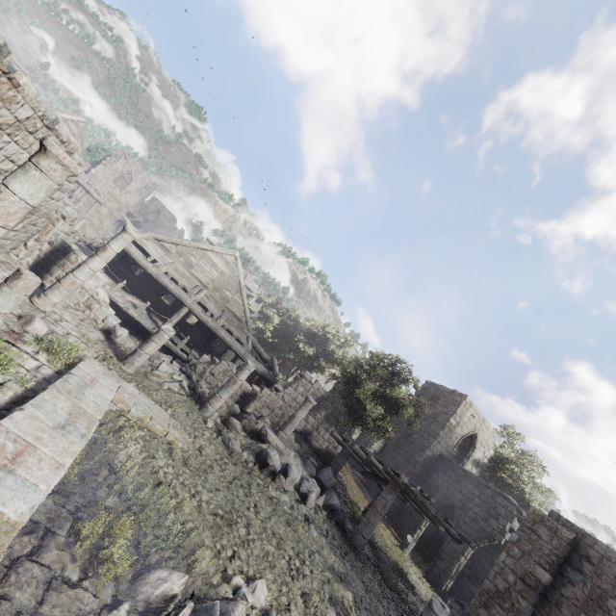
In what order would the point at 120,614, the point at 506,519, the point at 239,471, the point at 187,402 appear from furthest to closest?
the point at 506,519 → the point at 187,402 → the point at 239,471 → the point at 120,614

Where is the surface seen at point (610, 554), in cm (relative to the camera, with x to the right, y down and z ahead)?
(906, 739, 922)

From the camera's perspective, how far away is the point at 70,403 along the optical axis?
6.52 meters

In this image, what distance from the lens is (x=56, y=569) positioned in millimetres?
4309

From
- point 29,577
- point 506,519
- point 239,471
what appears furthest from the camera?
point 506,519

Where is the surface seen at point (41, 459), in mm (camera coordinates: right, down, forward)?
(-4114, 2344, 4762)

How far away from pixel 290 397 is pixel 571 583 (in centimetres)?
1220

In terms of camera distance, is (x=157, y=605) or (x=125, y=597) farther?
(x=157, y=605)

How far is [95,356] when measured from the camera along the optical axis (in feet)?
35.2

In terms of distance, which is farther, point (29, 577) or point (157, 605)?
point (157, 605)

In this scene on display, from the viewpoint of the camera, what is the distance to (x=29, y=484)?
4277 millimetres

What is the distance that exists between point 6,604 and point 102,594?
129 cm

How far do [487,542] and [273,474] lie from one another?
14.4 meters

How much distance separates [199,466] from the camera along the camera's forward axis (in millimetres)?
9250

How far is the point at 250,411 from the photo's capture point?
52.8 feet

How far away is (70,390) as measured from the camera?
22.9ft

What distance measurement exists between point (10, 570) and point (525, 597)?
518 inches

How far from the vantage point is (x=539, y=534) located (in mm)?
10297

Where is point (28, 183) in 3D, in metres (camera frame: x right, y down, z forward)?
(-4.27, -1.90, 4.70)

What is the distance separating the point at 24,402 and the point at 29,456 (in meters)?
1.95

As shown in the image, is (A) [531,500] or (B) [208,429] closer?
(B) [208,429]

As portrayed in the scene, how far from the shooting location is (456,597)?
60.5ft

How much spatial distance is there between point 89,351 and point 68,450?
641cm
